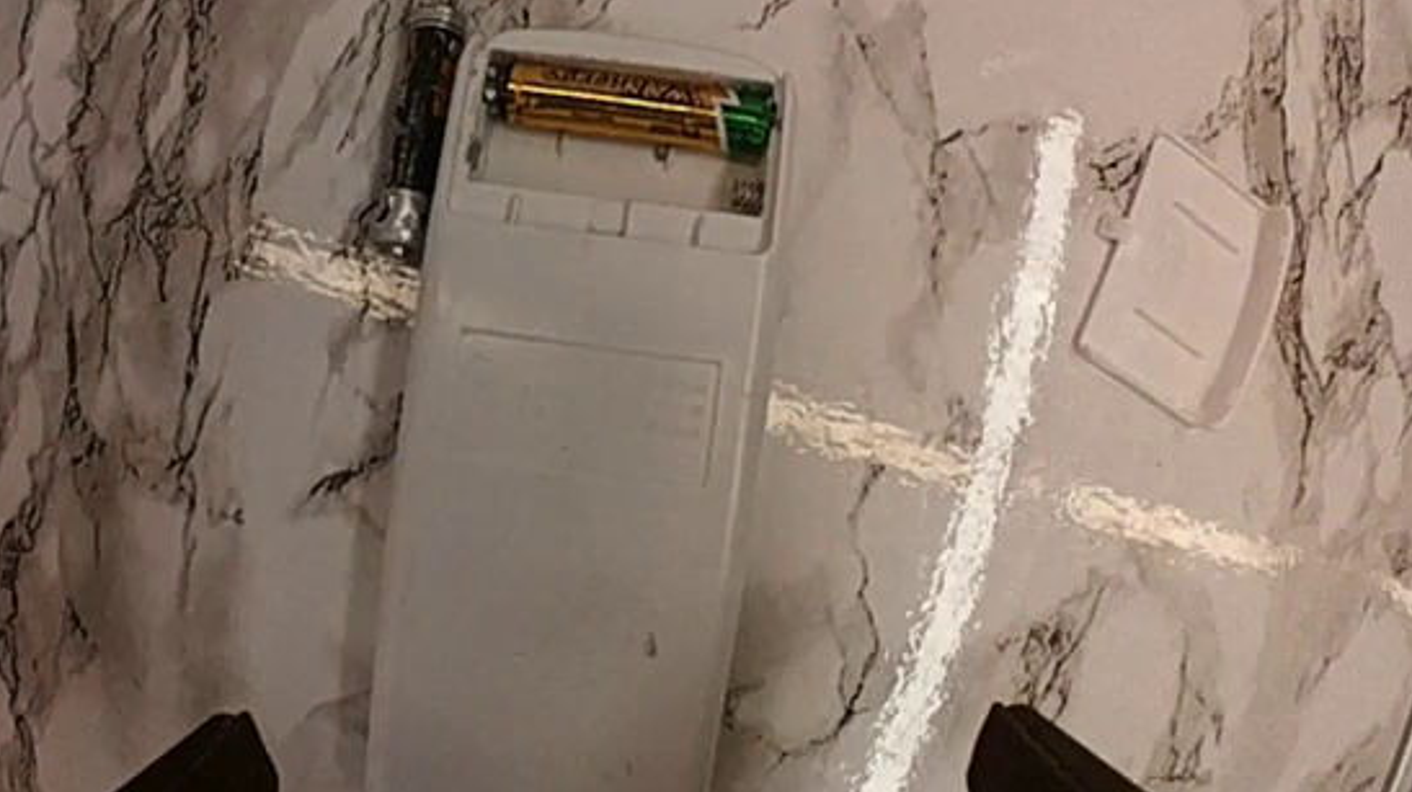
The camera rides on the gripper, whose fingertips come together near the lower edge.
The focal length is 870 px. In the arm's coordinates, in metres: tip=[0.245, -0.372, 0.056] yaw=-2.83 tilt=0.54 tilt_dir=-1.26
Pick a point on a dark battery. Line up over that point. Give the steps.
Dark battery: pixel (432, 29)
Going straight down, the gripper lands at: (623, 703)
Error right in the picture ≈ -0.030 m
Error up in the picture ≈ 0.107 m
Picture right, in the arm's axes = (cos(yaw), sin(yaw)) = (cos(-2.83), sin(-2.83)) = (-0.952, -0.307)
Picture up, in the arm's axes = (-sin(yaw), cos(yaw)) = (0.307, -0.952)
Move = error right · picture right + error up · picture up = -0.030 · (-0.952, -0.307) + 0.107 · (0.307, -0.952) = (0.061, -0.093) m
Goal = tip + move = (0.245, -0.372) + (0.061, -0.093) = (0.306, -0.465) m
Length of the move = √(0.061² + (-0.093)²) = 0.111 m
Lined up already (within 0.02 m)? 0.111 ≥ 0.02, so no
